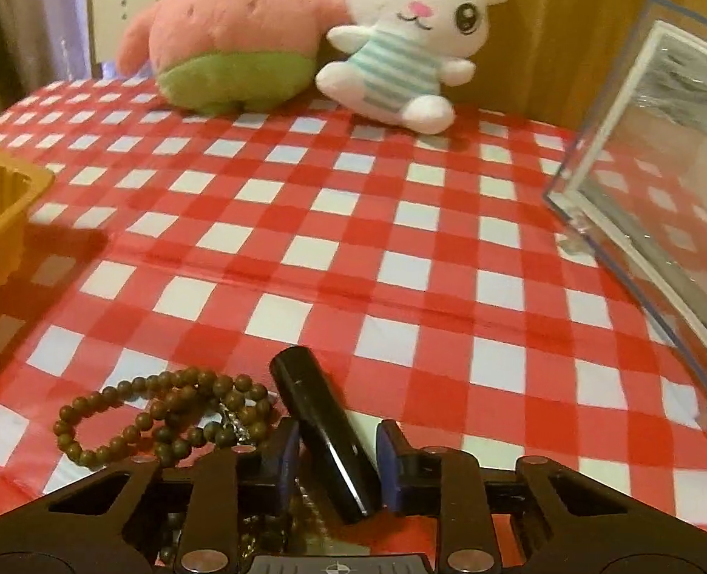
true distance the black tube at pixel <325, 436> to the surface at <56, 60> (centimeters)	203.1
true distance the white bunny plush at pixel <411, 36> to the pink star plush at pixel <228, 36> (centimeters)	15.1
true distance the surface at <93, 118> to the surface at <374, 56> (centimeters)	31.2
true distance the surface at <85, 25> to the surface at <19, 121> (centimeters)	126.8
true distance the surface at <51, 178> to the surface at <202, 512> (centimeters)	25.2
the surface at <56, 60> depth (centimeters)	142.2
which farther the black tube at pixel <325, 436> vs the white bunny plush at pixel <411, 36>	white bunny plush
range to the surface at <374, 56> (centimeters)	33.9
